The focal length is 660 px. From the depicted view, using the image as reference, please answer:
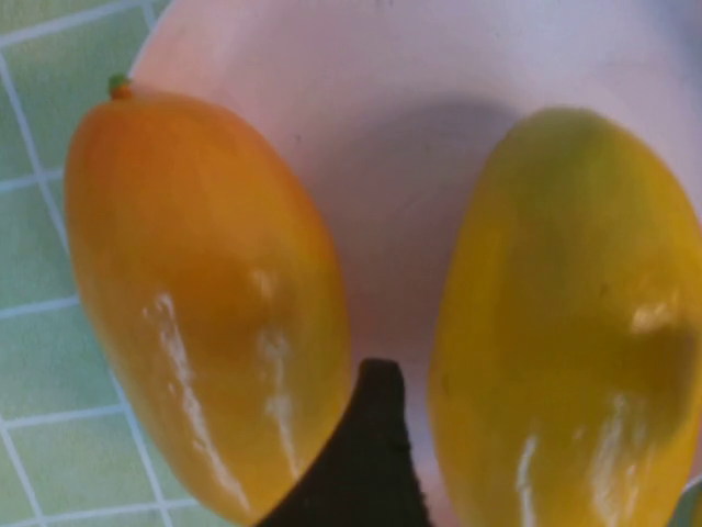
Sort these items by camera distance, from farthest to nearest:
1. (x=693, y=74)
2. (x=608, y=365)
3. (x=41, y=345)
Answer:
(x=41, y=345) > (x=693, y=74) > (x=608, y=365)

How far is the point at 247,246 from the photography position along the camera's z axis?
0.139 meters

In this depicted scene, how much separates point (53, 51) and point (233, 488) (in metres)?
0.132

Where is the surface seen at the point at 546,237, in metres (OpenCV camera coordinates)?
(0.036, -0.007, 0.120)

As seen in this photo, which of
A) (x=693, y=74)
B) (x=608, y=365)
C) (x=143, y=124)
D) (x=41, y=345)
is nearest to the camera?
(x=608, y=365)

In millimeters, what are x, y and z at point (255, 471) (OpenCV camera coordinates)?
(-22, 46, 158)

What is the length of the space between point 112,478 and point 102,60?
0.454 ft

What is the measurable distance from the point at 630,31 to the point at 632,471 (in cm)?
11.1

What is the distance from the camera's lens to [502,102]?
0.585ft

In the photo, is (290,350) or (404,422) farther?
(290,350)

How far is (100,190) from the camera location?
14.1cm

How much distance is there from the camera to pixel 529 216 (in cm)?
12.2

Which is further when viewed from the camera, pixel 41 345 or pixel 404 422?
pixel 41 345

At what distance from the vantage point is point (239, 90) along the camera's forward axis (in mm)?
185

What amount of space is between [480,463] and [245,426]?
54 millimetres

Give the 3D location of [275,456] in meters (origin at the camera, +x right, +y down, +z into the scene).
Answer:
(-0.017, 0.042, 0.157)

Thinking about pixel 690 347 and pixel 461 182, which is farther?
pixel 461 182

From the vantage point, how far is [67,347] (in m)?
0.220

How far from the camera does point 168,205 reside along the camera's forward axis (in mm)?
136

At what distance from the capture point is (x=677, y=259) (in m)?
0.116

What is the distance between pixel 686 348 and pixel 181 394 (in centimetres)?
10.2

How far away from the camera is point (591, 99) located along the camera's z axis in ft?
0.574

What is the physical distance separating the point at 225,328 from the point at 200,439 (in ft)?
0.099
